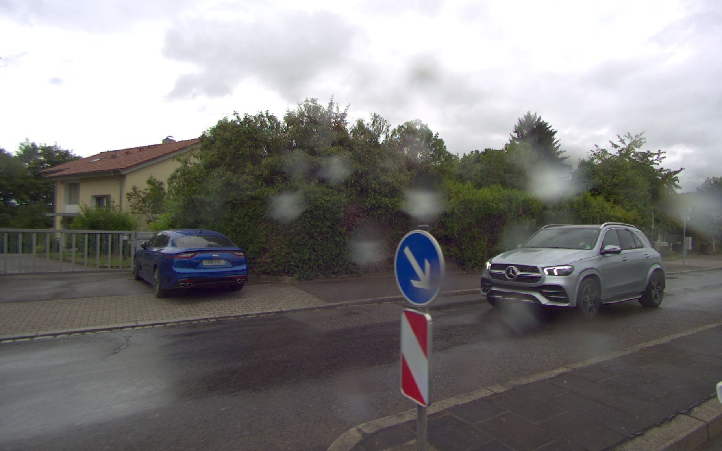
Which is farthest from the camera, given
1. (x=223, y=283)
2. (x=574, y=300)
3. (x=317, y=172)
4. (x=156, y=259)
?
(x=317, y=172)

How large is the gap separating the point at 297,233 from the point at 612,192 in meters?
21.2

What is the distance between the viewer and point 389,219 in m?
12.2

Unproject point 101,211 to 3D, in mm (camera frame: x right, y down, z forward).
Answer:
(-12431, -655, 18522)

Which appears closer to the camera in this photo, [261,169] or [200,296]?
[200,296]

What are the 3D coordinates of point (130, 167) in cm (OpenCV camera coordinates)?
(-1435, -347, 2417)

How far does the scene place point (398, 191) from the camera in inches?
486

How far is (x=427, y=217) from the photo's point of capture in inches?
513

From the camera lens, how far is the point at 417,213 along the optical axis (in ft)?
41.4

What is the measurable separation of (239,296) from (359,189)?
5398 millimetres

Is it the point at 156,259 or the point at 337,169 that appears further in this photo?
the point at 337,169

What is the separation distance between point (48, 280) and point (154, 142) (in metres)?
23.6

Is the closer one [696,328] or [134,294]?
[696,328]

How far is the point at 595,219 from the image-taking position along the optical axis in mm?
19011

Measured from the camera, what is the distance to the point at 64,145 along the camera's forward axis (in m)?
57.1

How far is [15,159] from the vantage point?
4734 centimetres

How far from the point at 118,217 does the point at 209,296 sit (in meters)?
14.2

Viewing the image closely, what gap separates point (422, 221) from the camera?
13.0 meters

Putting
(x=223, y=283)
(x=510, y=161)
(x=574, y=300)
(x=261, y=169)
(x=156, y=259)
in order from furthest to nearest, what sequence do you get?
(x=510, y=161) > (x=261, y=169) > (x=223, y=283) > (x=156, y=259) > (x=574, y=300)

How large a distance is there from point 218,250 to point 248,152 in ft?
14.0

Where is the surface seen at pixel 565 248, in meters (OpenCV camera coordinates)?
(3.81, 0.42, 7.22)

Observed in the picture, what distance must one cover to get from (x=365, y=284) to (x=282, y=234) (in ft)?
8.69

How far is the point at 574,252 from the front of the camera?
23.6 ft
